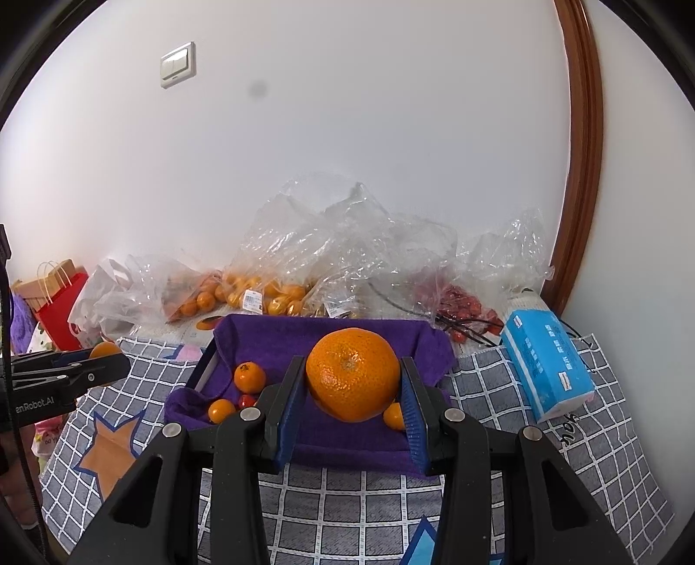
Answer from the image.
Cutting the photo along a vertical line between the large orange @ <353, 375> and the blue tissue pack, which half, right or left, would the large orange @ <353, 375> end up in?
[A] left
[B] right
[A]
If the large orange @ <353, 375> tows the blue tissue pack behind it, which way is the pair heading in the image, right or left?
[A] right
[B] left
[B]
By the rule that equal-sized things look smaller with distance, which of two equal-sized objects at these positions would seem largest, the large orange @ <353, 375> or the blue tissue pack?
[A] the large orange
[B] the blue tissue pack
[A]
